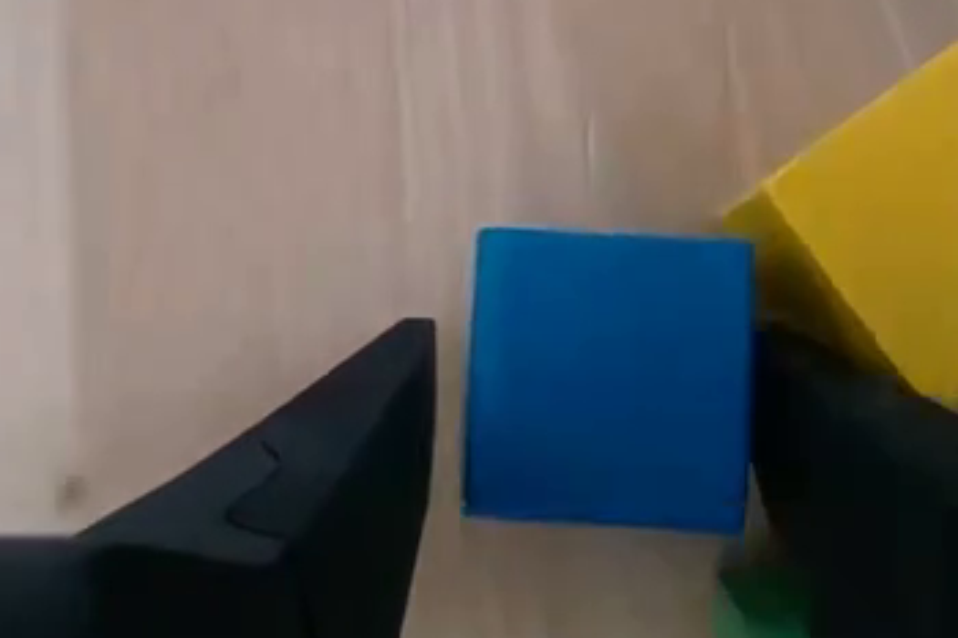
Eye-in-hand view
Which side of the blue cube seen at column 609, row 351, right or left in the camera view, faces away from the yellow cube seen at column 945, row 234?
left
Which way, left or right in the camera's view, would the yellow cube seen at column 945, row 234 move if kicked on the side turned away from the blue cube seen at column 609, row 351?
left
